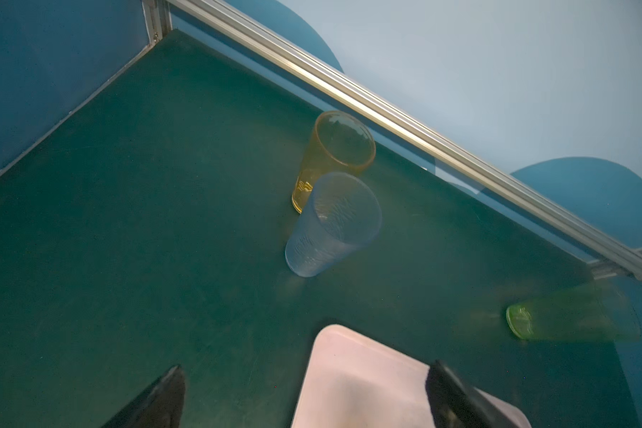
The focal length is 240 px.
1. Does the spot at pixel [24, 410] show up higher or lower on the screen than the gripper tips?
In the photo, the spot at pixel [24, 410] appears lower than the gripper tips.
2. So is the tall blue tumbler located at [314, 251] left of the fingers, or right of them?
Confirmed: right.
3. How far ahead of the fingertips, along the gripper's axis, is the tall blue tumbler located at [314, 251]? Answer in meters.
Estimated 0.177 m.
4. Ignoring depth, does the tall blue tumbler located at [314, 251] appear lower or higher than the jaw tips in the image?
In the image, the tall blue tumbler located at [314, 251] appears higher than the jaw tips.
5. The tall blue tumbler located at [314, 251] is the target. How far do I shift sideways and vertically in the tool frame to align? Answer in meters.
Go 0.013 m to the right and 0.054 m down.
